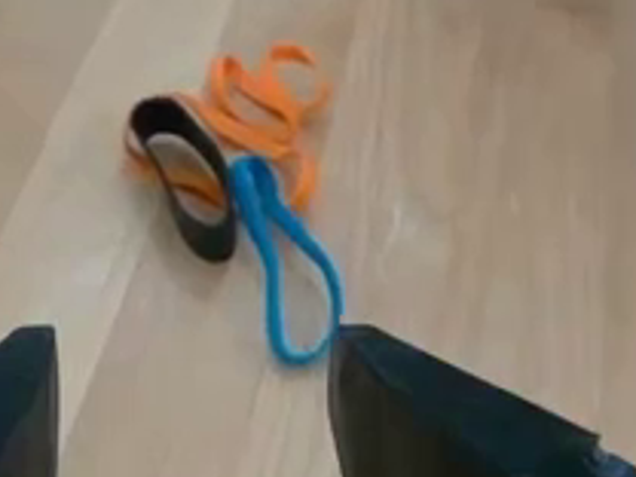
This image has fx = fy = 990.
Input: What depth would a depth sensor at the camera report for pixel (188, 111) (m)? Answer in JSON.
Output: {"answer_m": 0.323}
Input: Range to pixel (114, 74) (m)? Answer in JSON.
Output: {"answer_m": 0.361}
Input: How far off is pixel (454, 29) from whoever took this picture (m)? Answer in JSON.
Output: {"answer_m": 0.399}
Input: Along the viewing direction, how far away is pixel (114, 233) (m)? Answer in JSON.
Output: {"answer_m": 0.316}
